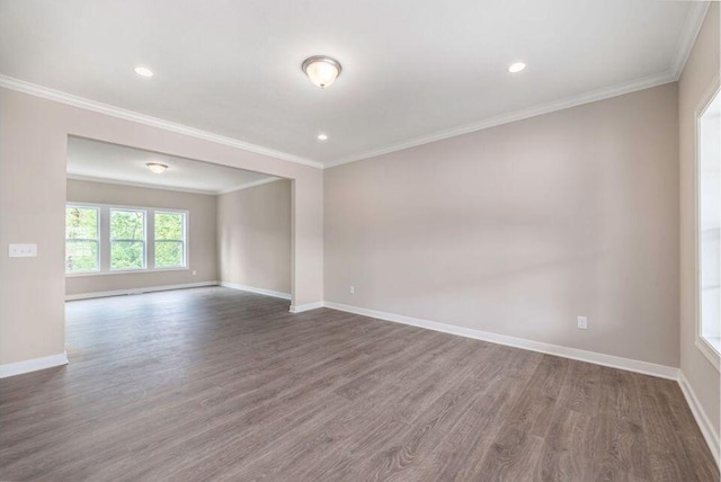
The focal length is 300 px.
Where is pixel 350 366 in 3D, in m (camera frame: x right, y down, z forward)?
(-0.10, 1.25, 2.96)

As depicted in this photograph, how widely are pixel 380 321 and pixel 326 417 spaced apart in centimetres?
256

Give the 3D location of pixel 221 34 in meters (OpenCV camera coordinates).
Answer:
(-1.00, -1.49, 2.15)

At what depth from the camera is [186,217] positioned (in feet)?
26.8

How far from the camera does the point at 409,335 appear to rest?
395cm

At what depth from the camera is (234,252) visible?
26.4 ft

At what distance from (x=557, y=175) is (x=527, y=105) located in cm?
83

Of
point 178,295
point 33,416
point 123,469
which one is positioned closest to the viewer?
point 123,469

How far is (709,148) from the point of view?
2.07 metres

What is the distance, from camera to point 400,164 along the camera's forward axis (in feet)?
15.0

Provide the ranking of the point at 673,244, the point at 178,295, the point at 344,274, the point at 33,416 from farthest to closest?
the point at 178,295
the point at 344,274
the point at 673,244
the point at 33,416

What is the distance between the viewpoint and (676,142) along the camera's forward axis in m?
2.62

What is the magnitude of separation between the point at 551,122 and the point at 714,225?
67.7 inches

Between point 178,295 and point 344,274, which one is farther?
point 178,295

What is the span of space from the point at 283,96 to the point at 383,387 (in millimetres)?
2965

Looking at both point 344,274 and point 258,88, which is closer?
point 258,88

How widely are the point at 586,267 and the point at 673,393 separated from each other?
3.83 ft

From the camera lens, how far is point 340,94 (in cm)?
302

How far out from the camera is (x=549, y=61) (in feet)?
8.13

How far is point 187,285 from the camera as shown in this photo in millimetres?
8086

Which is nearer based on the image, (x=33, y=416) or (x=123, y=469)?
(x=123, y=469)

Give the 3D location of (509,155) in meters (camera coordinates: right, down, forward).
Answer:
(1.77, -1.01, 3.53)

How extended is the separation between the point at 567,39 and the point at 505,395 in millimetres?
2776
